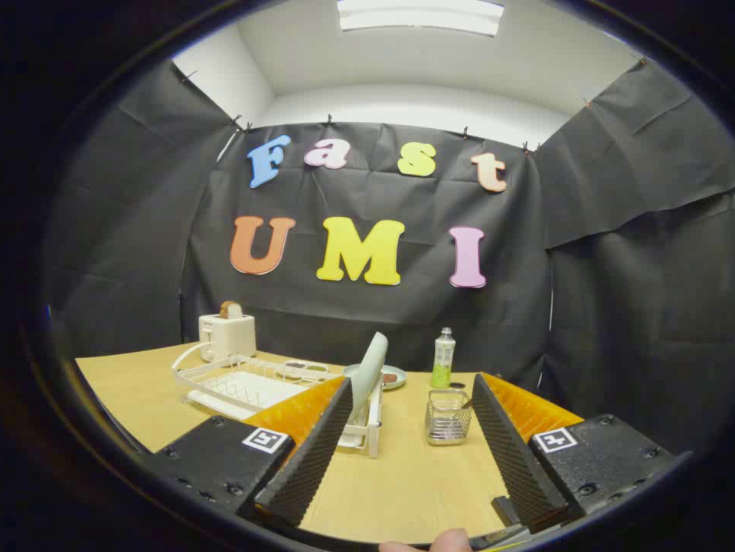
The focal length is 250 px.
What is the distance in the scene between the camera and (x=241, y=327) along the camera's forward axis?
2.436 ft

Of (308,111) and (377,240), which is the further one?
(308,111)

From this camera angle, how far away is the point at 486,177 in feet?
3.57

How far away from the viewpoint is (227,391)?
1.454 feet

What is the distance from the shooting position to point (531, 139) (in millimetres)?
1104

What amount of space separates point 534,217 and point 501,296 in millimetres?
522

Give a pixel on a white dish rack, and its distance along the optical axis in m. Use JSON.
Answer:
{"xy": [256, 386], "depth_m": 0.516}

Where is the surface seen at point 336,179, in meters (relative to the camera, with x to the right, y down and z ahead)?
(-0.172, -0.541, 1.134)

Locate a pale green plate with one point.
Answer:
(372, 375)

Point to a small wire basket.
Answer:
(449, 418)

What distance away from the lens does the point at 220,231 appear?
1.08 meters

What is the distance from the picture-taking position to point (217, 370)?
23.55 inches

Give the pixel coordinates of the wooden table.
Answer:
[409, 483]

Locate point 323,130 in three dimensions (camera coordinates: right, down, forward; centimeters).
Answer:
(-30.6, -95.8, 118.2)

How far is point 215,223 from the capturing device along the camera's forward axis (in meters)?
1.08

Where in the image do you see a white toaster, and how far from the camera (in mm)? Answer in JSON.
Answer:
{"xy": [226, 334], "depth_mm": 646}

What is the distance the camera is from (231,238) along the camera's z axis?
1097mm

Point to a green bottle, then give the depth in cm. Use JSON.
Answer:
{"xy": [443, 359], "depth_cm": 67.0}

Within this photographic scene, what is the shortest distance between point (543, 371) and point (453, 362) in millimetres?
499

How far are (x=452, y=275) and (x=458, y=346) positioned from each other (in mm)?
361

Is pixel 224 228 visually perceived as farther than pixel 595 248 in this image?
Yes

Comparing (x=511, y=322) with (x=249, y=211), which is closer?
(x=511, y=322)

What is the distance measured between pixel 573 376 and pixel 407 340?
764mm
